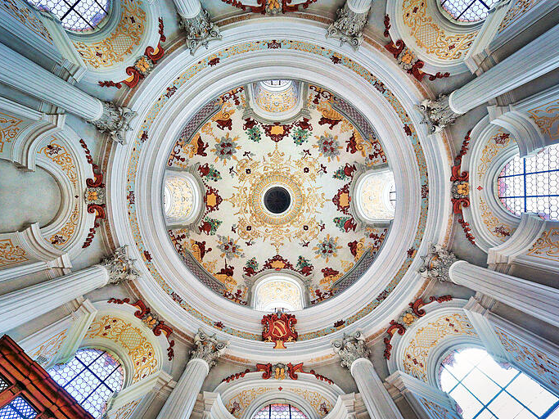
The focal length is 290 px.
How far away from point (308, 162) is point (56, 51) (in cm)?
1028

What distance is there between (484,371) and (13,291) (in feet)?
38.9

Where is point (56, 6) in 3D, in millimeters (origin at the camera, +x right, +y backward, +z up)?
(-5623, -7295, 5141)

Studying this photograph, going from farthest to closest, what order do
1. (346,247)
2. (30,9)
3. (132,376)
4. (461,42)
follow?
(346,247), (132,376), (461,42), (30,9)

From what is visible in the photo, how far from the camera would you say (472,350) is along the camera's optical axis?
28.8 feet

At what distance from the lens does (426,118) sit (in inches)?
334

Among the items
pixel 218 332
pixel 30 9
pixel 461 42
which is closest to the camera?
pixel 30 9

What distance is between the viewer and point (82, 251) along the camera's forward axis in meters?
8.14

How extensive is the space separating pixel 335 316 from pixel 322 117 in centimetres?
836

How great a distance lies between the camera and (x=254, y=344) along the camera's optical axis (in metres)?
10.5

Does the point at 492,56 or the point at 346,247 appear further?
the point at 346,247

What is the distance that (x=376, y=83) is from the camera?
932 cm

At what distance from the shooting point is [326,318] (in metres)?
11.2

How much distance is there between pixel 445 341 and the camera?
9128mm

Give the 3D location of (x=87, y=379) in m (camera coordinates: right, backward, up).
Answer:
(-5.53, -8.35, -4.91)

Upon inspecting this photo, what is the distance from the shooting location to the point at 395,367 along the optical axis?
30.6 feet

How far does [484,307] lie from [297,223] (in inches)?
347

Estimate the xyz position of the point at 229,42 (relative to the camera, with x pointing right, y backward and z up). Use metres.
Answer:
(-1.50, -8.74, 5.05)

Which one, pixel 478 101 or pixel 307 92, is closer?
pixel 478 101

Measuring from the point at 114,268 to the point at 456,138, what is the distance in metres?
10.7

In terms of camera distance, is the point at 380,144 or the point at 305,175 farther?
the point at 305,175

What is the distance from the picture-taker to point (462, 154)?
843 cm

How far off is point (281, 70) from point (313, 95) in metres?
2.51
